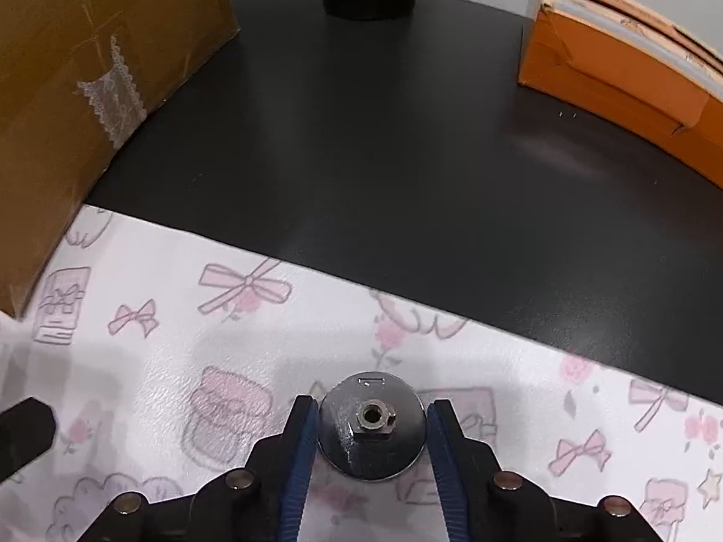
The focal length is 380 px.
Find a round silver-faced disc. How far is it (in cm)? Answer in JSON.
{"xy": [373, 418], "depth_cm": 11.8}
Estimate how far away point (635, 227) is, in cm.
16.1
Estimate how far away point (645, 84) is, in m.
0.154
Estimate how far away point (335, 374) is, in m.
0.134
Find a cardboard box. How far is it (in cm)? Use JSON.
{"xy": [597, 51], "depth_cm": 15.3}
